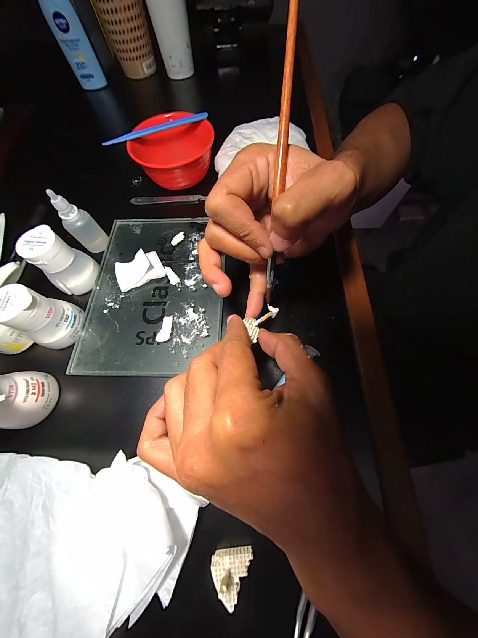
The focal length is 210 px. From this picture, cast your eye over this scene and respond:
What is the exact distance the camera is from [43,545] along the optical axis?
15.5 cm

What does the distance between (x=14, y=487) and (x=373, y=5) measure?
4.056 feet

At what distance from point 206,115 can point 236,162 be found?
9.11 inches

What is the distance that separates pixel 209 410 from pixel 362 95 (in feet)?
3.786

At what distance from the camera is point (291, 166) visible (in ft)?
0.442

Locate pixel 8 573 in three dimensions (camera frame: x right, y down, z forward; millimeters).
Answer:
(-168, 186, 157)

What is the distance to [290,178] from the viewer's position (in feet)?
0.449

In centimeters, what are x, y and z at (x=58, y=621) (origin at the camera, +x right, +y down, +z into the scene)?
(-11.3, 18.9, 13.4)

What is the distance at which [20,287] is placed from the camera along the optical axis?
0.187m

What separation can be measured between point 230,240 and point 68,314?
0.614ft

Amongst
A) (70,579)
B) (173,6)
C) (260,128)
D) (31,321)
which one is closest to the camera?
(70,579)

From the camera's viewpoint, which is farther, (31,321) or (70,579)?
(31,321)

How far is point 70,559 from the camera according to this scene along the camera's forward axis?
0.481 ft

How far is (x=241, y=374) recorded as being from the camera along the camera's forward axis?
10.1cm

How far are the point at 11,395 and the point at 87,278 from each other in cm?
13.2

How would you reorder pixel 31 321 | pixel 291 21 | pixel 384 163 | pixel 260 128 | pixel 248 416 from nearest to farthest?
pixel 248 416, pixel 291 21, pixel 31 321, pixel 384 163, pixel 260 128

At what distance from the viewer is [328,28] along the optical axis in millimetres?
606

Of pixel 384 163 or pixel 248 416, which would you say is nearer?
pixel 248 416

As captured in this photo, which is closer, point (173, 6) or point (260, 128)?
point (260, 128)

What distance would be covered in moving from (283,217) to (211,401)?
4.13 inches

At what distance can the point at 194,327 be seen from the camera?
0.725ft

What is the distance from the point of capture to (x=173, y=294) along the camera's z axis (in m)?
0.239

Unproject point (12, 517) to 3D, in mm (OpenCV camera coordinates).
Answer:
(-173, 151, 164)
